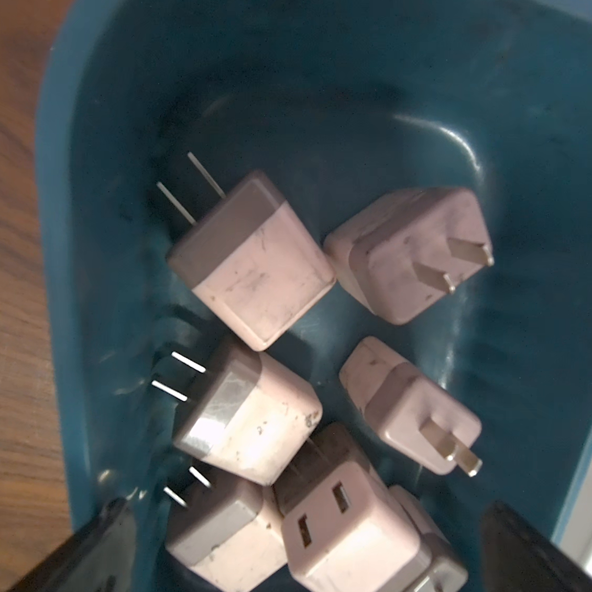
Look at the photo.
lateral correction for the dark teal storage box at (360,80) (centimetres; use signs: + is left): -2.0
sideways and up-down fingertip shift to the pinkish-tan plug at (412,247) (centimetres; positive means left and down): (-3.3, -5.2)
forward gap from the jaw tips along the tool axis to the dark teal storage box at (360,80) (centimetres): 7.5
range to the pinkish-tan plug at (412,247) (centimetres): 10.4
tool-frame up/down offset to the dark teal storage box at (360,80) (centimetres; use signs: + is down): -9.3
